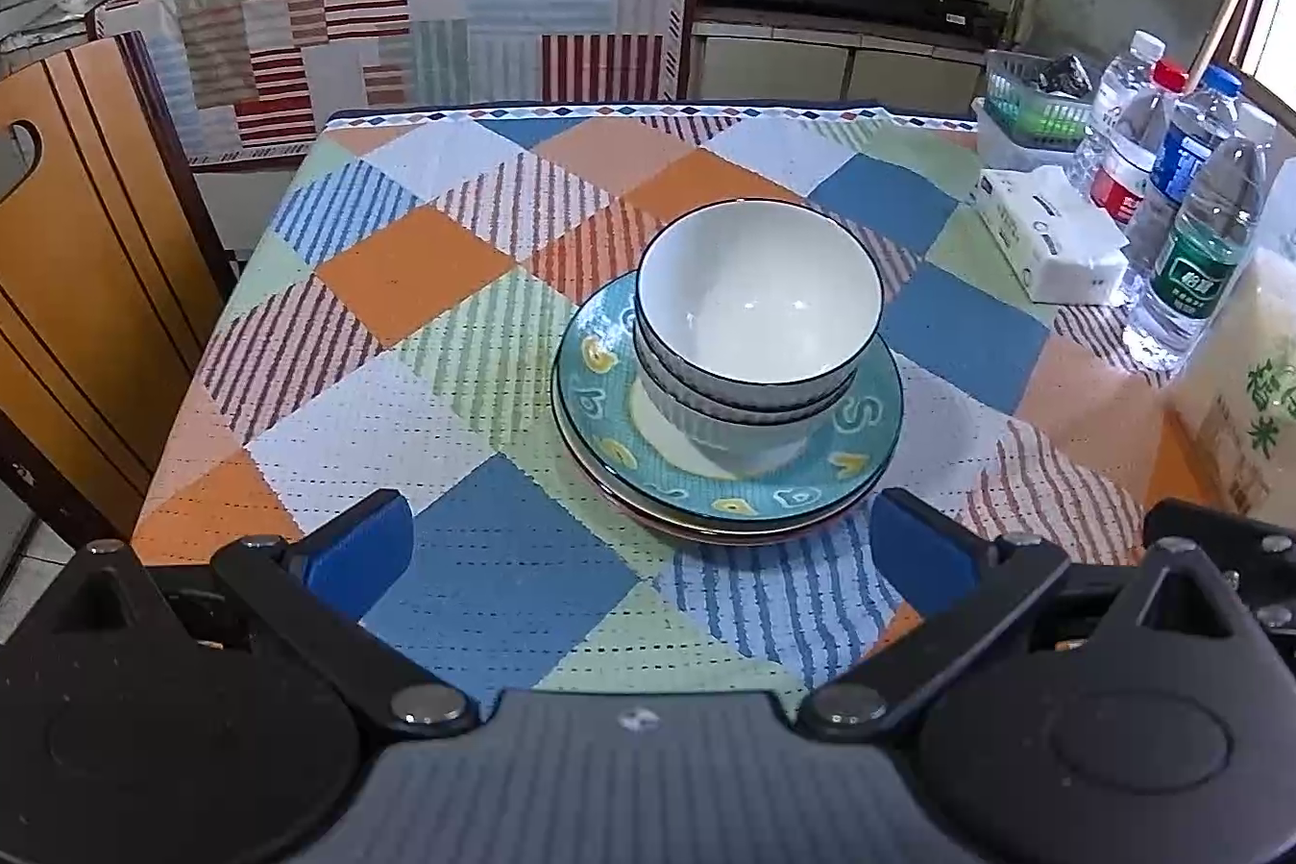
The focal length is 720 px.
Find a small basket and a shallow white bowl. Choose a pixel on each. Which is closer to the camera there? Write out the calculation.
Small basket: at (1054, 122), depth ≈ 60.7 cm
Shallow white bowl: at (755, 296), depth ≈ 36.6 cm
Comparison: 36.6 < 60.7
Closer: shallow white bowl
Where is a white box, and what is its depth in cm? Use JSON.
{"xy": [1059, 244], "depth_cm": 50.7}
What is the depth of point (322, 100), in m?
1.398
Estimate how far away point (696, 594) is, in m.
0.353
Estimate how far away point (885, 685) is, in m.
0.063
